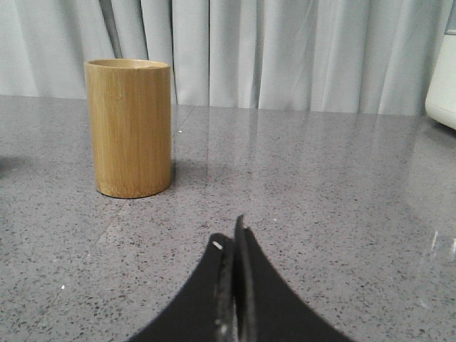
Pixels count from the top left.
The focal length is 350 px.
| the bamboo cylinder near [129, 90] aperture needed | 77 millimetres |
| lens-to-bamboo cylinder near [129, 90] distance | 319 millimetres |
